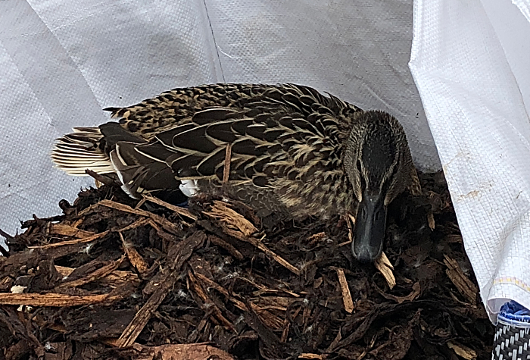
| direct distance the wood chip @ [162, 289]–the duck @ [257, 153] | 15.5 centimetres. |
| the wood chip @ [162, 289] depth (from camera) | 82.5 centimetres. |
| the duck @ [257, 153] z distance from camera | 89.8 centimetres. |
| closest between the point at [364, 192] and the point at [297, 76] | The point at [364, 192]. |
